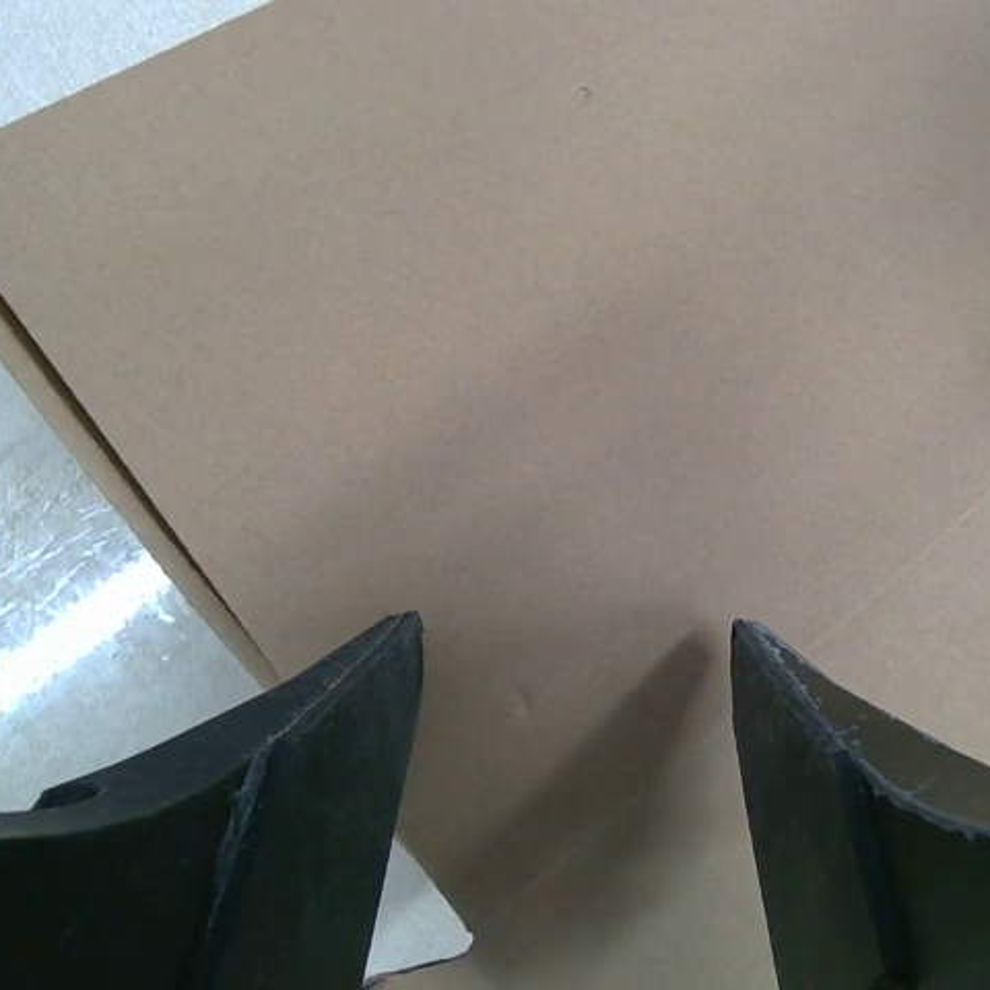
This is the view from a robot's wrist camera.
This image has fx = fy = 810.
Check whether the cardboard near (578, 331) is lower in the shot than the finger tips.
no
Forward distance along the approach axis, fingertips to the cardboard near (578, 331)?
59 mm
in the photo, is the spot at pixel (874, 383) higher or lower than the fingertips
higher
